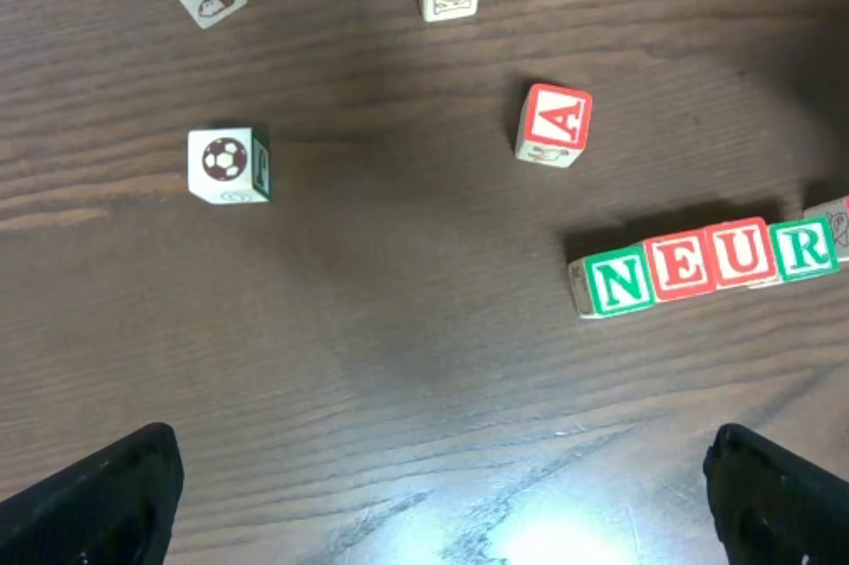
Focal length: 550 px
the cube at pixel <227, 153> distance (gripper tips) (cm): 21
